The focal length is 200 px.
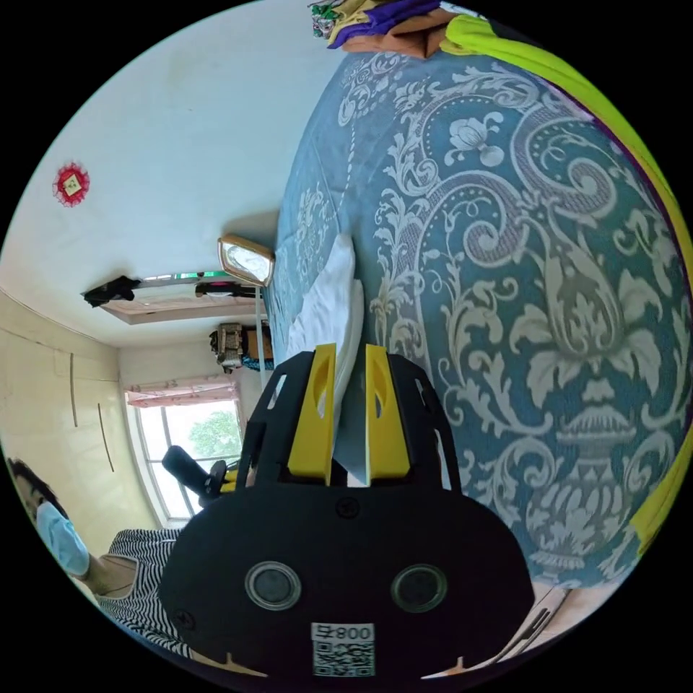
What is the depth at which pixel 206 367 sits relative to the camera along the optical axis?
10.648 ft

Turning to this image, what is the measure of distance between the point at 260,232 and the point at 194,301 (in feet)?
4.947

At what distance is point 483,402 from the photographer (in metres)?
0.128

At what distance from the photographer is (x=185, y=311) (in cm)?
220.1

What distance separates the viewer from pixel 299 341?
0.676 meters

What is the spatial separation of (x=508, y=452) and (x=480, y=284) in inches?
4.82

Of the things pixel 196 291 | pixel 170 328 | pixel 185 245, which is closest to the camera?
pixel 185 245

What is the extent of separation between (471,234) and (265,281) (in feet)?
5.209

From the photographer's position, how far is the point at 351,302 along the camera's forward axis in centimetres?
29.0

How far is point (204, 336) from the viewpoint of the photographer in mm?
3083

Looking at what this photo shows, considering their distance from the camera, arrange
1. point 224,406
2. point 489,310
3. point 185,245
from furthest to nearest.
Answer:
point 224,406
point 185,245
point 489,310

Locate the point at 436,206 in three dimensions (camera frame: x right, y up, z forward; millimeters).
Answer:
(81, 134, 148)

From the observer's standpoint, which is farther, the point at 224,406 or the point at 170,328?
the point at 224,406

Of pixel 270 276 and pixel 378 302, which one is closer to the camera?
pixel 378 302

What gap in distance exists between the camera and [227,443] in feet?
11.175

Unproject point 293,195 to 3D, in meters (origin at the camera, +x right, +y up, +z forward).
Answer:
(-0.230, 0.647, 0.673)

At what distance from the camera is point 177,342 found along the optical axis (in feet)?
9.953

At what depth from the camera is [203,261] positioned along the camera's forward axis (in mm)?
1242

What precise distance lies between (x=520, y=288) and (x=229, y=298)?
2.621m

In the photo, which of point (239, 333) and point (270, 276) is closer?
point (270, 276)

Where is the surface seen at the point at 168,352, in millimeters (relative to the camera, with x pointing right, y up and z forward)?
(-3424, -12, 2941)

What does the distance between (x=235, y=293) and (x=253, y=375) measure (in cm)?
235.2

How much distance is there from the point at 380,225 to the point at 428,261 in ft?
0.335
